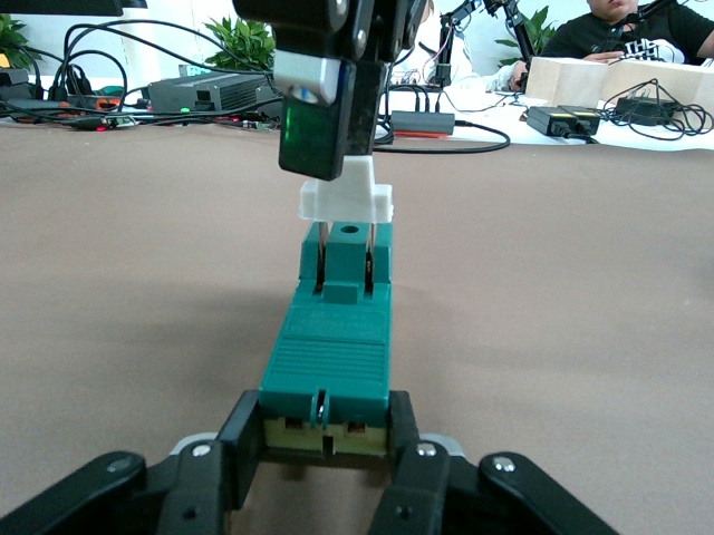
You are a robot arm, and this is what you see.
Measured from the camera, the spot at <518, 507> is 0.09 metres away.
The depth of the spot at <606, 219> is 0.35 metres.
Measured from the camera, the load switch at pixel <330, 357> is 0.15 metres away.
Of the spot at <562, 144> and the spot at <231, 261>, nearest the camera position is the spot at <231, 261>.
From the lens, the spot at <216, 247> is about 0.29 metres away.
